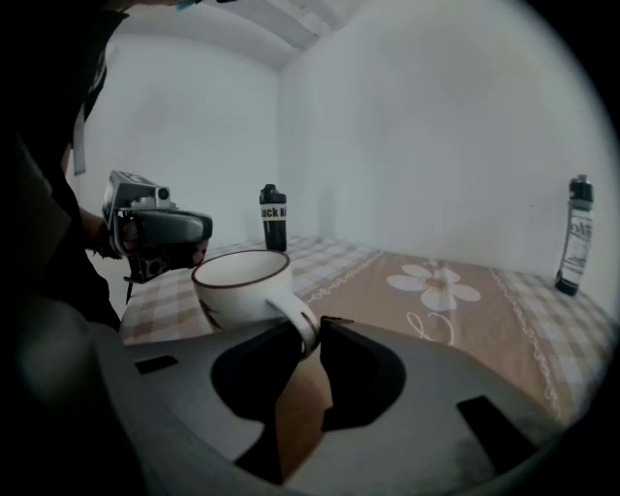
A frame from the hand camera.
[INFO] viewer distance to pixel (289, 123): 62.4 cm.
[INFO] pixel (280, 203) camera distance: 43.4 cm.
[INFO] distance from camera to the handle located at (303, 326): 9.2 cm.
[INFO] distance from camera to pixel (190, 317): 16.1 cm.
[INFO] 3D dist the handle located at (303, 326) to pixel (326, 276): 20.3 cm.
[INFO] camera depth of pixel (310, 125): 54.5 cm.
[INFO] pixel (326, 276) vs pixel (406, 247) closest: Pixel (326, 276).
